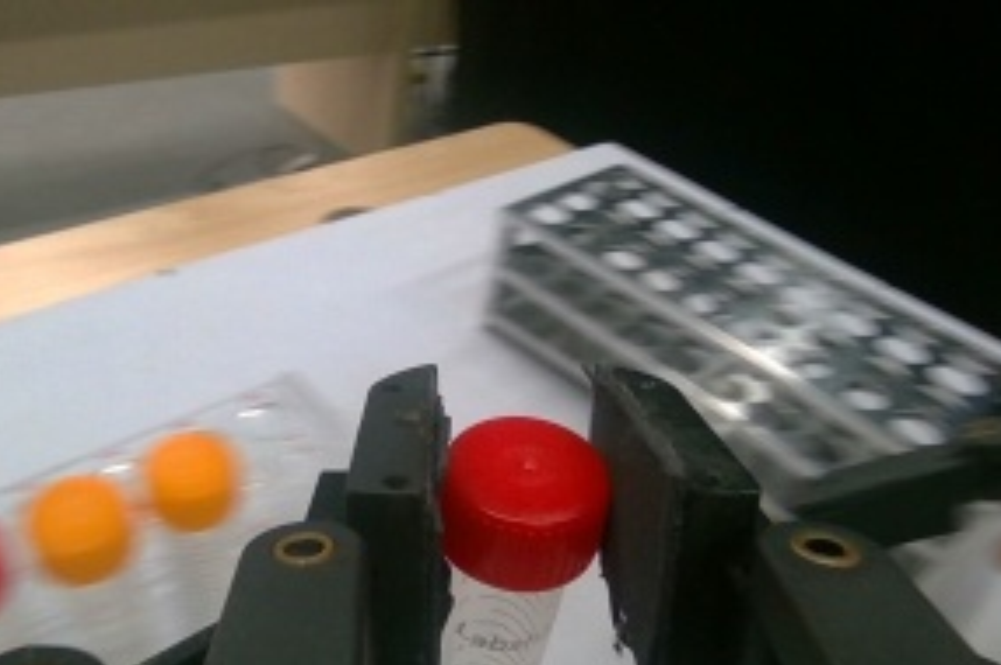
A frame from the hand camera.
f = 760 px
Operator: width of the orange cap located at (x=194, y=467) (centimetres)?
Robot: 1.8
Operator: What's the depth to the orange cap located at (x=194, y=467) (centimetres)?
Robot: 16.2
